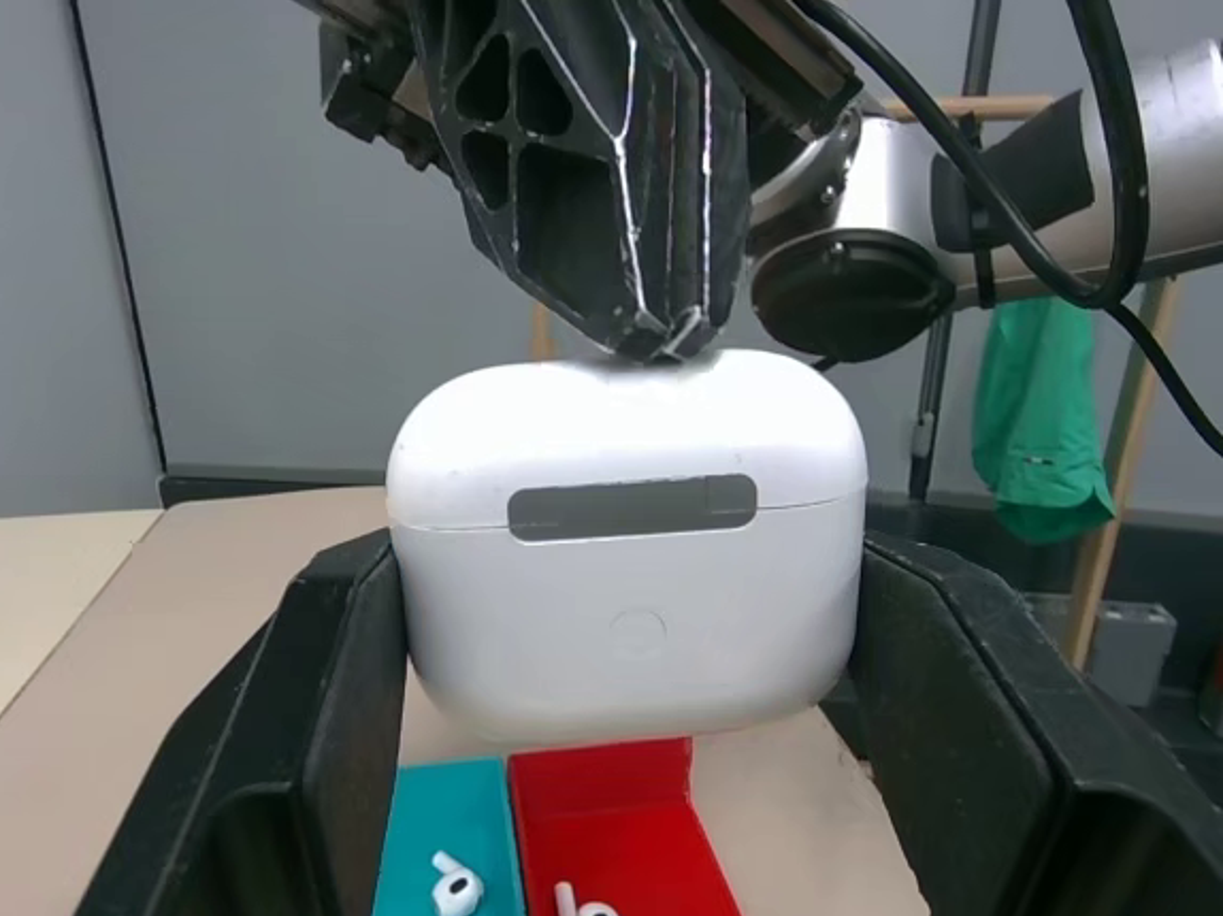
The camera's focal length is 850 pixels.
open gripper how much for the white case? ~48 mm
